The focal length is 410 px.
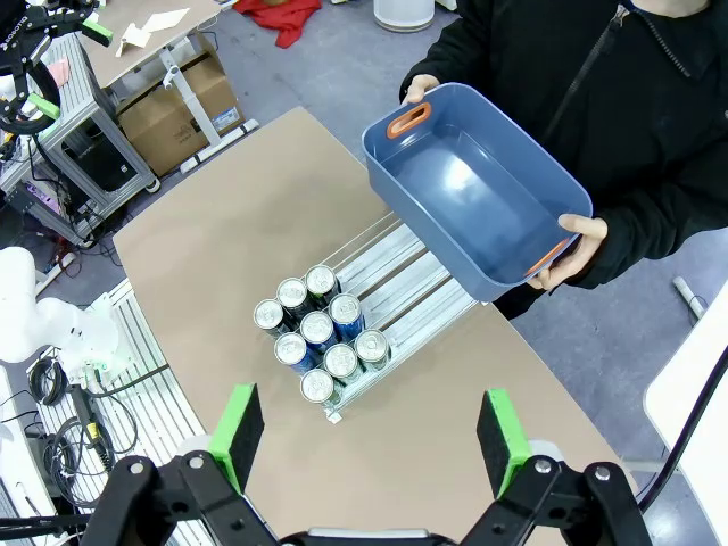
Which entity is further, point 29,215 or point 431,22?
point 431,22

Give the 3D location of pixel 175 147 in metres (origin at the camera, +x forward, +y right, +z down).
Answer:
(1.946, -0.992, -0.724)

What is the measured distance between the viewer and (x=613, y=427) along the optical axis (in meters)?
1.461

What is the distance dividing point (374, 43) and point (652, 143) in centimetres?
225.2

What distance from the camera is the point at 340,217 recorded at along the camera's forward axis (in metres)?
0.862

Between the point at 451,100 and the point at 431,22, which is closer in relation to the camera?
the point at 451,100

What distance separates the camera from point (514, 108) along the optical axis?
1.935 ft

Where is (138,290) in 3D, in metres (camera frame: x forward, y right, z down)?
(0.846, -0.514, 0.017)

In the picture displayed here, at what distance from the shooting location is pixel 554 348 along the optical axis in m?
1.607

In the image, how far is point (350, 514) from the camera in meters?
0.660

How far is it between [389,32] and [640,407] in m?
2.556

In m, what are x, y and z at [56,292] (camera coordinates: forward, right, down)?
(1.863, -1.732, 0.055)

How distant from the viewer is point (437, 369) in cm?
73.8

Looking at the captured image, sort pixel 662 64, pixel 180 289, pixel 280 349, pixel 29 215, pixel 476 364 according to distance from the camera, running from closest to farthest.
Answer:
pixel 662 64
pixel 280 349
pixel 476 364
pixel 180 289
pixel 29 215

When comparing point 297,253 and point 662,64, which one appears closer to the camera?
point 662,64

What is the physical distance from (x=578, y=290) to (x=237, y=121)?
1.948m

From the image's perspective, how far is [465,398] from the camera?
71.5 centimetres

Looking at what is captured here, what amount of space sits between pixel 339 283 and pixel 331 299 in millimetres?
81

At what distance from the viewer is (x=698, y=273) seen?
5.367 feet

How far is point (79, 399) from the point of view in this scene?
2.793 feet

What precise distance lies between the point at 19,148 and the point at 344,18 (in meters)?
2.149

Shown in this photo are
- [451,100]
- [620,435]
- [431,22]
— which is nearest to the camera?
[451,100]

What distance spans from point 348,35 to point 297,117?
1774 mm
